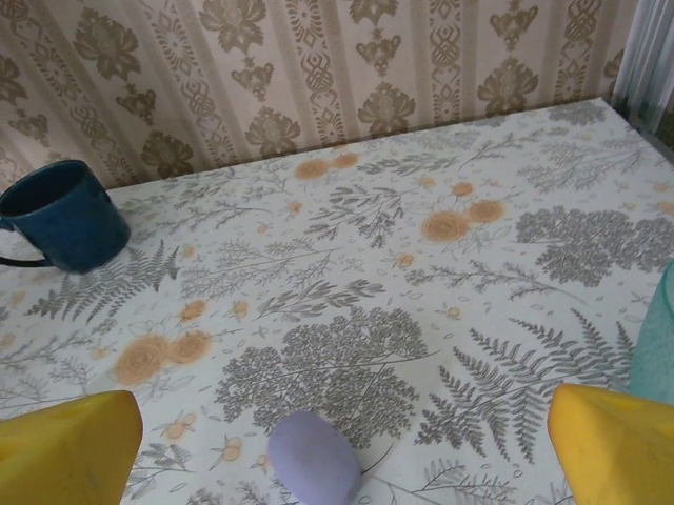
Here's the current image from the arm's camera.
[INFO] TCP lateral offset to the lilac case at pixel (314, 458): left: 1.5 cm
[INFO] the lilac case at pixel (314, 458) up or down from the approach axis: down
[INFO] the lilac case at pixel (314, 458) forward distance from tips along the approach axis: 9.1 cm
